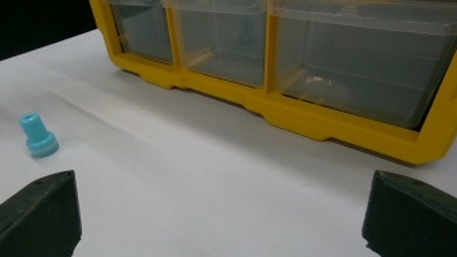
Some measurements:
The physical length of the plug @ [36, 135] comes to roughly 4cm.
